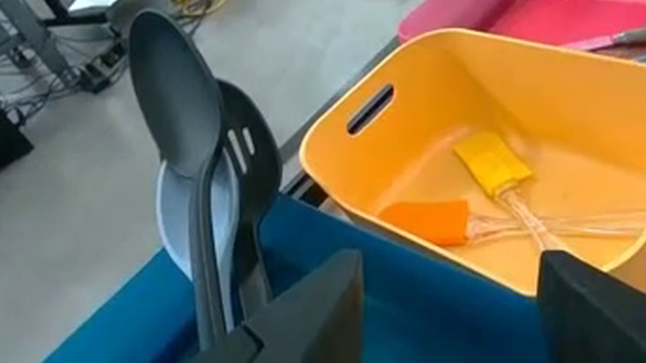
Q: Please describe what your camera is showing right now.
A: Dark and grey-blue kitchen spoons stand upright by a blue bin, next to a yellow-orange bin holding a yellow-headed and an orange-headed utensil, with gripper fingers at the bottom edge and a grey floor with cables behind.
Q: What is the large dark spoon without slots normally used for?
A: Stirring and serving food
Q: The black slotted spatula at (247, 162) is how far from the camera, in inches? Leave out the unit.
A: 14.1
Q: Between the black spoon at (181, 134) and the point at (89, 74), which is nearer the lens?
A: black spoon at (181, 134)
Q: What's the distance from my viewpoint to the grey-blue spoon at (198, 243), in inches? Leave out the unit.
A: 12.9
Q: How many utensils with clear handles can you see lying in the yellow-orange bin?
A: There are two utensils with clear handles in the bin.
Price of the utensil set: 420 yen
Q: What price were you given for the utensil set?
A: 420 yen
